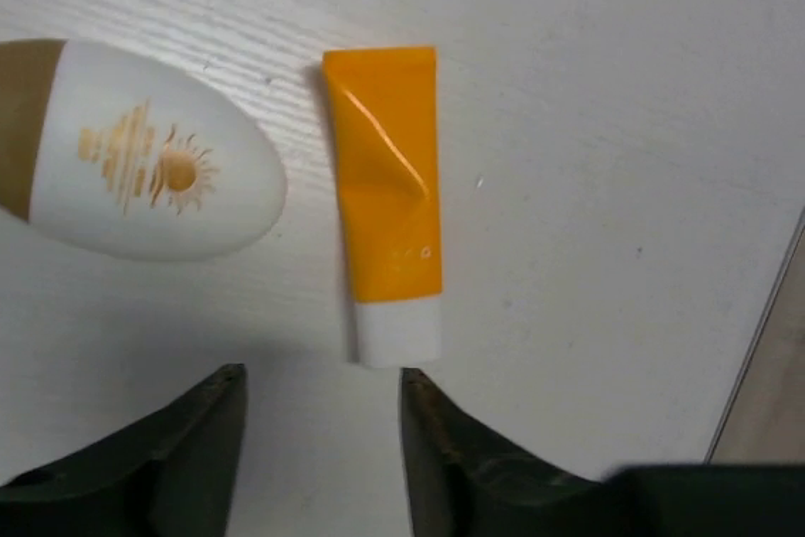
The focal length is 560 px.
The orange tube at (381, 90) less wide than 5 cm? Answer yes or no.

yes

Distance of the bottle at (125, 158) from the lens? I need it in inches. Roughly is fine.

It's about 7 in away.

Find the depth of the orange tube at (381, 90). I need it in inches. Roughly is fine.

The orange tube at (381, 90) sits about 7 in away.

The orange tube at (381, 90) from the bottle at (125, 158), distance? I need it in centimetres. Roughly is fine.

Estimated: 9 cm.

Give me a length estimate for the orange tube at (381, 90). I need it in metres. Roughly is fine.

Maybe 0.11 m.

